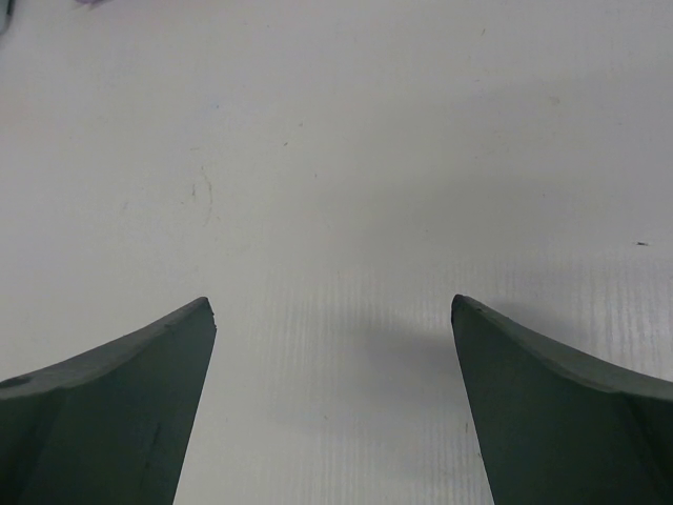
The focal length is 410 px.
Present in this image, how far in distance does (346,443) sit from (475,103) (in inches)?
8.15

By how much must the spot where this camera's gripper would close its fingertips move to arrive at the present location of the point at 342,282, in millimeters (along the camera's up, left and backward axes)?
(2, -4, -100)

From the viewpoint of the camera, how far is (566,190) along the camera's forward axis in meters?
0.203

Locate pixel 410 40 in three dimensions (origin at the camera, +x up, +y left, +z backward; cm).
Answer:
(13.9, -4.6, -26.3)

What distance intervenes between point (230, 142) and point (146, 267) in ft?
0.405

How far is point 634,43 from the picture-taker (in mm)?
202

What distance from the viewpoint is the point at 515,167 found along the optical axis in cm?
21.6

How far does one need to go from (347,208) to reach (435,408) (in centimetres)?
12.6

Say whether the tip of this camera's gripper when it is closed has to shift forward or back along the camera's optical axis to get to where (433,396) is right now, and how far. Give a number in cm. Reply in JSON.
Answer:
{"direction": "forward", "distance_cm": 6.7}

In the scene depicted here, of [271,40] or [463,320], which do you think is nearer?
[463,320]

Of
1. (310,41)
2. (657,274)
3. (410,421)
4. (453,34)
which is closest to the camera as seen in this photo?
(657,274)

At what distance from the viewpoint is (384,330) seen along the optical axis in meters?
0.233

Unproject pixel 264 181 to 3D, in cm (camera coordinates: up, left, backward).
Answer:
(5.4, 5.3, -29.6)

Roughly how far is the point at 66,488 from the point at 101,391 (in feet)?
0.053

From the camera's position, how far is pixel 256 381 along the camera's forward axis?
270 millimetres

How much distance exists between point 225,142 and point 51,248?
0.714 feet

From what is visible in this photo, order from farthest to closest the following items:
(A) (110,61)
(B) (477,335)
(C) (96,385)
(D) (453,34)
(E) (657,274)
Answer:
(A) (110,61)
(D) (453,34)
(E) (657,274)
(B) (477,335)
(C) (96,385)

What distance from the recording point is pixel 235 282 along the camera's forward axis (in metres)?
0.292

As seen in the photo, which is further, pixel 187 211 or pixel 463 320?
pixel 187 211

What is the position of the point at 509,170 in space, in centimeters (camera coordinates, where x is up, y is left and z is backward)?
(4.5, -9.1, -21.7)

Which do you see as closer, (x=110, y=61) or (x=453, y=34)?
(x=453, y=34)

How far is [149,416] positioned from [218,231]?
0.222 meters

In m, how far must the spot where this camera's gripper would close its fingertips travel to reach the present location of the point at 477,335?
0.051

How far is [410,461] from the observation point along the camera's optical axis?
0.216 metres

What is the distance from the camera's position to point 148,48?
377 mm

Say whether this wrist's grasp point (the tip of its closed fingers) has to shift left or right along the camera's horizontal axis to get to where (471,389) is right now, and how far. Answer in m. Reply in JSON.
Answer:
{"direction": "right", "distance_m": 0.044}

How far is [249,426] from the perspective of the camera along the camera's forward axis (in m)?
0.267
